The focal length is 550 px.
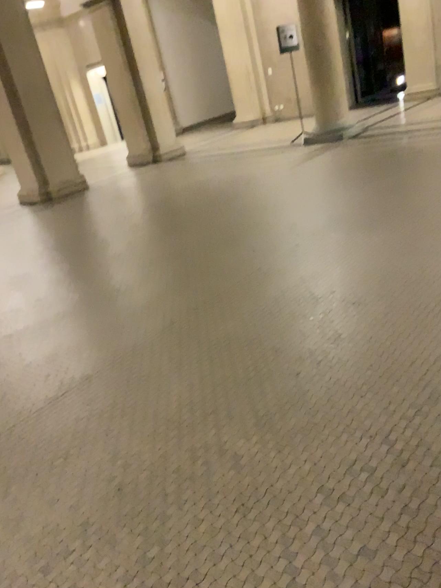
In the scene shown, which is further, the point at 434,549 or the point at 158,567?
the point at 158,567

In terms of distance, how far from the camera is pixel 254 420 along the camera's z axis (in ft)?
7.48

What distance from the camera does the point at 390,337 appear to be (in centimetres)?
263

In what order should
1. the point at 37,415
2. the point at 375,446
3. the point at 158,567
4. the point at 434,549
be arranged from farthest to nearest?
the point at 37,415, the point at 375,446, the point at 158,567, the point at 434,549

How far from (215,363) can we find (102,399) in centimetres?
59

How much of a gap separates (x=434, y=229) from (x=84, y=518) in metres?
3.07

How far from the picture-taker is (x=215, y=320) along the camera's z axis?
3.31 meters

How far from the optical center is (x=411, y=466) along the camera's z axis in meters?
1.82

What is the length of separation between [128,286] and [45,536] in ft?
8.29

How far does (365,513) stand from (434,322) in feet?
4.16

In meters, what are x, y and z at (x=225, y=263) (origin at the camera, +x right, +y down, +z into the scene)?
(0.04, -0.24, 4.26)

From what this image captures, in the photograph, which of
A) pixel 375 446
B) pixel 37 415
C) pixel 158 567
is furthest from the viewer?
pixel 37 415

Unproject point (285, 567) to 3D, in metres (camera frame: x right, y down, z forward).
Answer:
(0.19, 0.79, 1.58)

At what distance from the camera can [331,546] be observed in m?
1.61

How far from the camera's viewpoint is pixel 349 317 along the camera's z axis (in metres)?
2.94

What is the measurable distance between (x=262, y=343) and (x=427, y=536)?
1.45 m

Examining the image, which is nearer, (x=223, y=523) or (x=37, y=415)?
(x=223, y=523)

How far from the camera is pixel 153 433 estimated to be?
2.36 meters

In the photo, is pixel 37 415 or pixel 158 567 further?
pixel 37 415

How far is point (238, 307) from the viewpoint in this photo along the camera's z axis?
341cm

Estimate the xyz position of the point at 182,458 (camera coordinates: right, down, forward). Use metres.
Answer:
(-0.15, 0.65, 2.15)

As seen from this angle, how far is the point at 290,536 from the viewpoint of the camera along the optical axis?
5.50 ft

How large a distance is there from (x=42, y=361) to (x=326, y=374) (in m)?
1.78
